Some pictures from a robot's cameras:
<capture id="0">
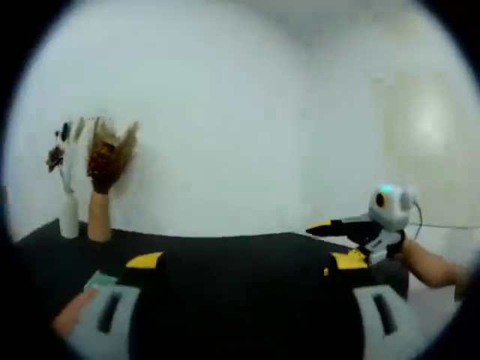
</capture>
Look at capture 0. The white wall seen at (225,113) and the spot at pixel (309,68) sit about 863mm from each other.
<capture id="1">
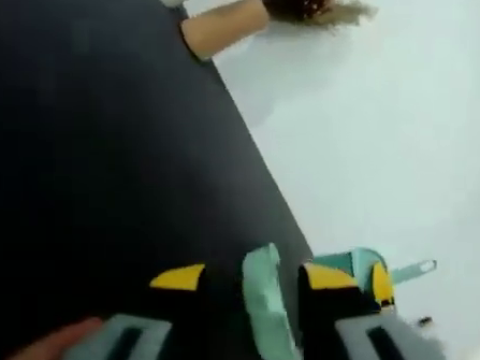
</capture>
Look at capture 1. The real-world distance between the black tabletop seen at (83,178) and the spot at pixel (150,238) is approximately 51mm.
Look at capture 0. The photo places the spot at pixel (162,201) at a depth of 515mm.
